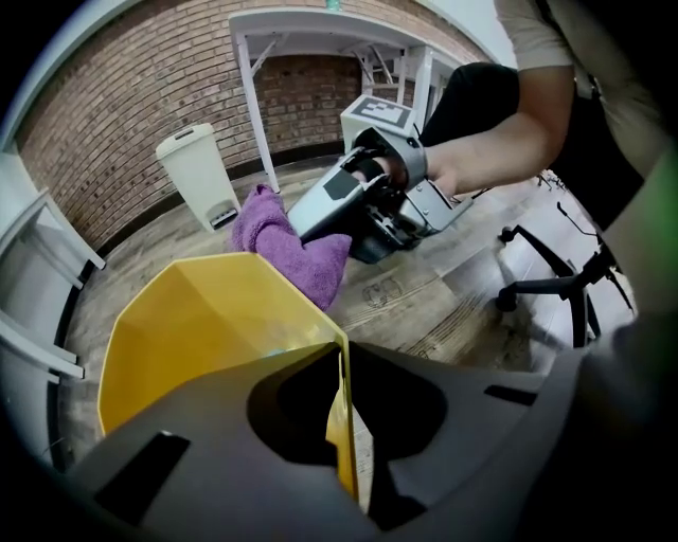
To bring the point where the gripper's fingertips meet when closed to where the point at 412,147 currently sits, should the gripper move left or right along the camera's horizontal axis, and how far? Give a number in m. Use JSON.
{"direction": "right", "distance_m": 0.053}

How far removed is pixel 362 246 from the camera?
17.8 cm

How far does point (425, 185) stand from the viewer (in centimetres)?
12.5

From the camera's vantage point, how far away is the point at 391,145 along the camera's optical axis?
0.343 ft

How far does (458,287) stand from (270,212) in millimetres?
503

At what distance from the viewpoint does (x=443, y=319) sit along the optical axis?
0.353 m

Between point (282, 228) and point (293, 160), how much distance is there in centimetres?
120.9

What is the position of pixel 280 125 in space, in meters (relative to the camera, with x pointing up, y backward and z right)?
(0.936, -0.812, -0.393)

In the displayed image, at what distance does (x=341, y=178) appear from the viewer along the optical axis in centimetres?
11.3

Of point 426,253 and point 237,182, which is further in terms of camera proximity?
point 237,182

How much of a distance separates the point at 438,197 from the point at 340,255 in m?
0.104

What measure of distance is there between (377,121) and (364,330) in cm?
36.8

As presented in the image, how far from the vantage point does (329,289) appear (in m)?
0.119

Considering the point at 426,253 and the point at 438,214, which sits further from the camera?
the point at 426,253

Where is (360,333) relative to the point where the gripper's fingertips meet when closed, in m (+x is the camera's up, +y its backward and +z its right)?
(-0.101, -0.236, 0.040)

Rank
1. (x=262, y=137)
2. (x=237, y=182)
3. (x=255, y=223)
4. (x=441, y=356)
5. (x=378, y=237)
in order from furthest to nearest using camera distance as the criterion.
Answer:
(x=237, y=182)
(x=262, y=137)
(x=441, y=356)
(x=378, y=237)
(x=255, y=223)

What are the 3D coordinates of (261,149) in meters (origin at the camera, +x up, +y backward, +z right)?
(0.534, -0.587, -0.357)

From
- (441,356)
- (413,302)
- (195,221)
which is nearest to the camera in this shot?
(441,356)

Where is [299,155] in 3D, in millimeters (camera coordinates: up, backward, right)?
(816, -1006, -294)

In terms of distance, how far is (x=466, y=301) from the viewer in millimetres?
375

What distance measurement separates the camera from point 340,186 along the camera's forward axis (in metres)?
0.113

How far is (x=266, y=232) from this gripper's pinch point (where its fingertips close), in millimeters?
100

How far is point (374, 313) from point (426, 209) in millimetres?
298

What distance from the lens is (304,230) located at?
0.116 m

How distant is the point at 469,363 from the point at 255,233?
48.3cm

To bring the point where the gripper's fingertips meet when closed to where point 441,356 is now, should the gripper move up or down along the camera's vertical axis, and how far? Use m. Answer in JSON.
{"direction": "down", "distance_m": 0.153}

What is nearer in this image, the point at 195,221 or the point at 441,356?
the point at 441,356
